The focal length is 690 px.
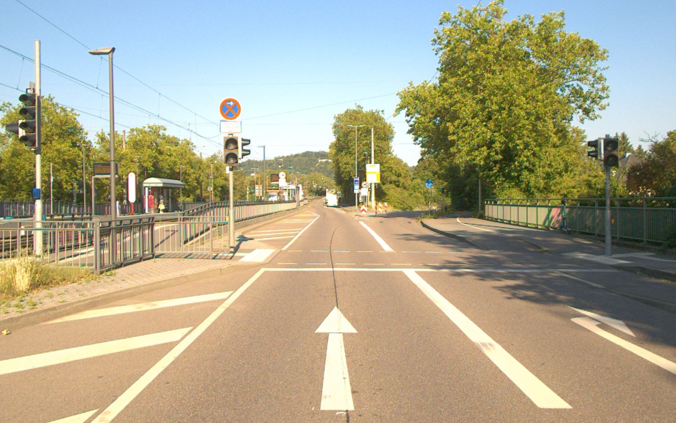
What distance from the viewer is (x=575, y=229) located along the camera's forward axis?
26.9 metres

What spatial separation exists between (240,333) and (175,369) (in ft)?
5.69

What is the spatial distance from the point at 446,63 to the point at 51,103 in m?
44.8

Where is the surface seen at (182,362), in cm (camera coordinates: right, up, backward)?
(-147, -136, -659)

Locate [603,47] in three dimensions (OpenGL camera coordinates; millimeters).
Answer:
(17439, 10221, -44502)

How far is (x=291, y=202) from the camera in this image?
72.8 m

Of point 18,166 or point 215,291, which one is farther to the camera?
point 18,166

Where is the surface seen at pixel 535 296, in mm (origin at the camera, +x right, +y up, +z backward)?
(3197, -1317, -11083)

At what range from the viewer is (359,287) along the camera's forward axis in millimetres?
12217

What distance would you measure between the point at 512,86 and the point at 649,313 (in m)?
33.9

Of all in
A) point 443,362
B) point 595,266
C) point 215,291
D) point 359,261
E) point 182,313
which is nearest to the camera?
point 443,362

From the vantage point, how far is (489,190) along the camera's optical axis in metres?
56.4

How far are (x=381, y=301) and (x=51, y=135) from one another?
70.0 m

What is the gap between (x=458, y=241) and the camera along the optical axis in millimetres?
25784

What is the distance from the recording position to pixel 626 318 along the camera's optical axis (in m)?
9.08

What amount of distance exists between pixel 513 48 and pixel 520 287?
1455 inches

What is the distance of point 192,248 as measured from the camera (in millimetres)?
20503

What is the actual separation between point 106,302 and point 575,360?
6.60m

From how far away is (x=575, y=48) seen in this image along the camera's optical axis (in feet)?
143

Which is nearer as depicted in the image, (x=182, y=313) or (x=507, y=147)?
(x=182, y=313)

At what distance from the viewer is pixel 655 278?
45.0ft

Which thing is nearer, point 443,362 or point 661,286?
point 443,362

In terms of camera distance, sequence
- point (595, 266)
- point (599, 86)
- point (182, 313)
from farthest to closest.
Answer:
point (599, 86)
point (595, 266)
point (182, 313)
